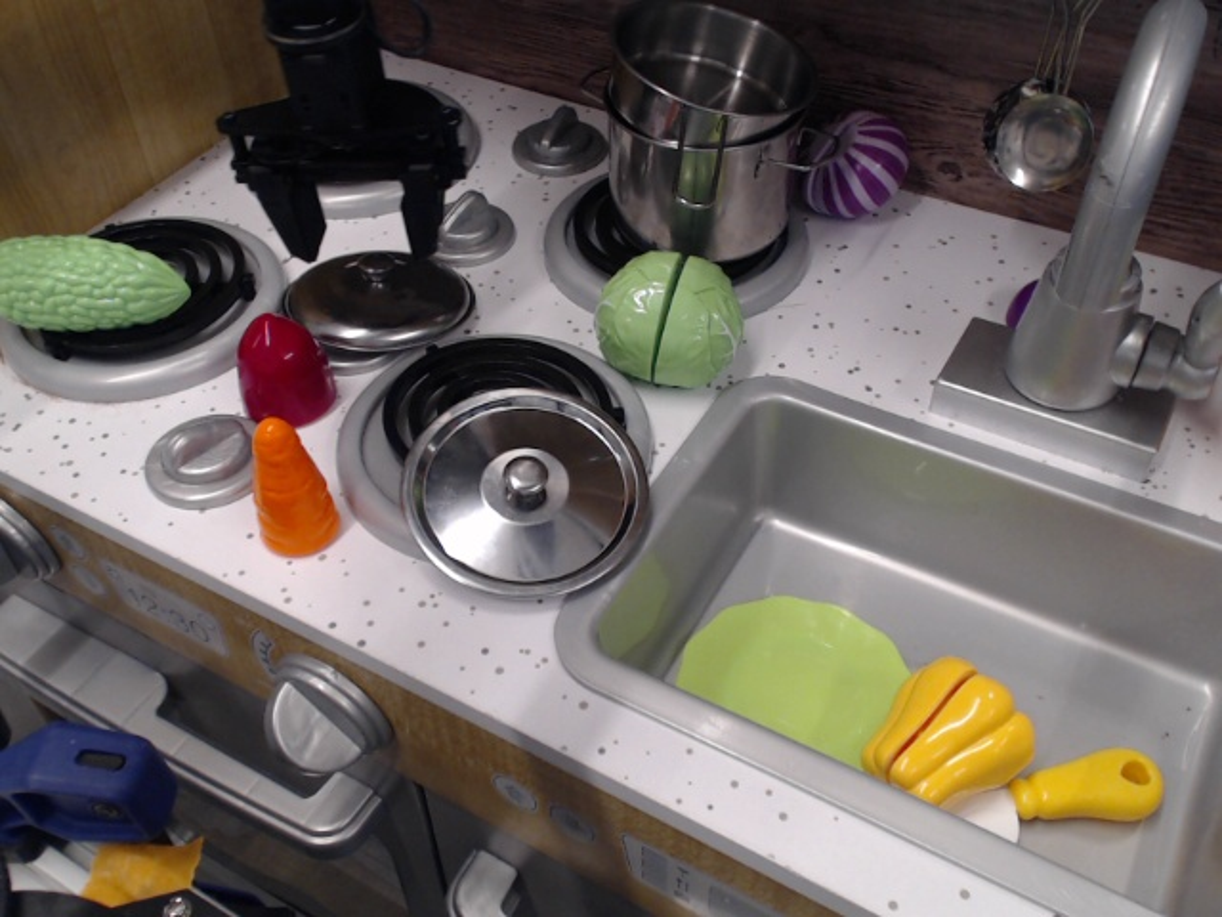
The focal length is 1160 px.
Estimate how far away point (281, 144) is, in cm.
50.1
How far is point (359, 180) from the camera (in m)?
0.501
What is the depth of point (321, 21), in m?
0.442
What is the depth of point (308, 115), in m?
0.472
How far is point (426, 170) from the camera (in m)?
0.485
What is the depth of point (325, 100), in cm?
46.6
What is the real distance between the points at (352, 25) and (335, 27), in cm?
0.7
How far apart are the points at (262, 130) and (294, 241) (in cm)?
5.3
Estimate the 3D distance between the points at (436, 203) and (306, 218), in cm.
6.7
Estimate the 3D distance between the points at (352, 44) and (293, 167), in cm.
6.7
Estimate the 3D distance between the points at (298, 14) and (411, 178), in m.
0.078
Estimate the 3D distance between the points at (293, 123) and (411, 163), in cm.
5.2
